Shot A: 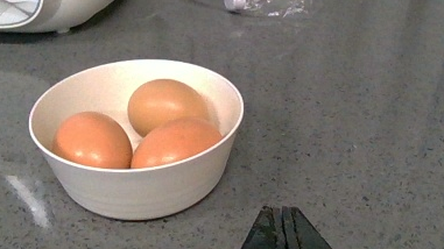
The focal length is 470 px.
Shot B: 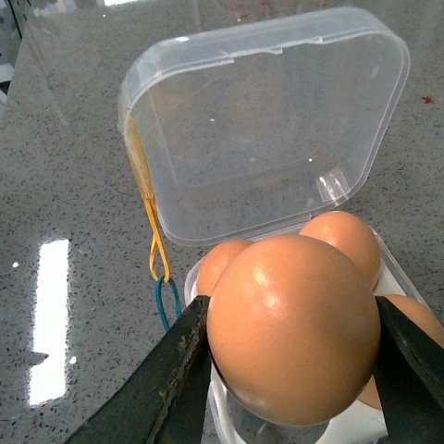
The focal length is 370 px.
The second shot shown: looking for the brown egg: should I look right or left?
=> Right
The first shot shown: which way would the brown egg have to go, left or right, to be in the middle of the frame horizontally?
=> Right
